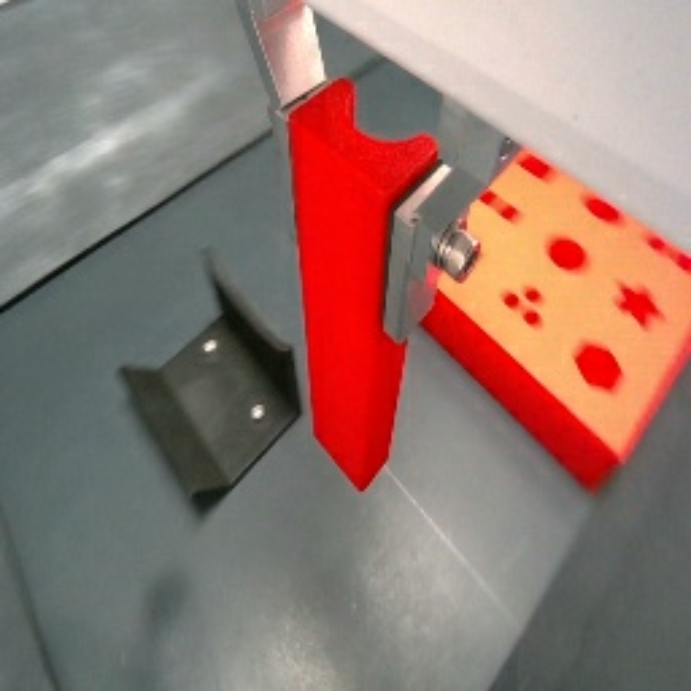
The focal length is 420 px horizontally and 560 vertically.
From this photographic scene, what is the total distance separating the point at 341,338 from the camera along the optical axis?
0.535 feet

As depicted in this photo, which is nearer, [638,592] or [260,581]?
[638,592]

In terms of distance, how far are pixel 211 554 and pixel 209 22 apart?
0.49m

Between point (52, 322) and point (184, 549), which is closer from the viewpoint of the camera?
point (184, 549)

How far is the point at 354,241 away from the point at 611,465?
27.9cm

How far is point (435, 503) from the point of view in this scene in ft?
1.10

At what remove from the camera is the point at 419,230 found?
109mm

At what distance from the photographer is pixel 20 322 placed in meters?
0.44

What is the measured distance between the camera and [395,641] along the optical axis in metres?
0.29

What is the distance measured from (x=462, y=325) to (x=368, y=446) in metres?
0.20

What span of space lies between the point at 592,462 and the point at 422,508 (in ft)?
0.43

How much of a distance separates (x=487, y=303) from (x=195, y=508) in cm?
27.6

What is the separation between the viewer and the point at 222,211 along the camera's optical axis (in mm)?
508

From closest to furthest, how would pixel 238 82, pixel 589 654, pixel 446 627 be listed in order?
pixel 589 654
pixel 446 627
pixel 238 82

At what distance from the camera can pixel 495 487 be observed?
0.34 meters

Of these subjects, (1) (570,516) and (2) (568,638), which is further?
(1) (570,516)

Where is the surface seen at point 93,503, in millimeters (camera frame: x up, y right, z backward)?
(-98, -201, -344)

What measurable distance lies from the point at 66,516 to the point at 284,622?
7.57 inches

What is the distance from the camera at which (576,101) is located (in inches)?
2.42

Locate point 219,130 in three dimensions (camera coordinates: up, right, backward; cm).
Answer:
(20.9, -15.2, -54.3)

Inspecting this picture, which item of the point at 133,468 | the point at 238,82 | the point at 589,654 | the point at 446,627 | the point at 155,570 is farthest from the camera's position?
the point at 238,82

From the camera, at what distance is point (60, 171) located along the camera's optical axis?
460 millimetres

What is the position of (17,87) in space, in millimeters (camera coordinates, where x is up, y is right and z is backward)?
(200, -331, -432)
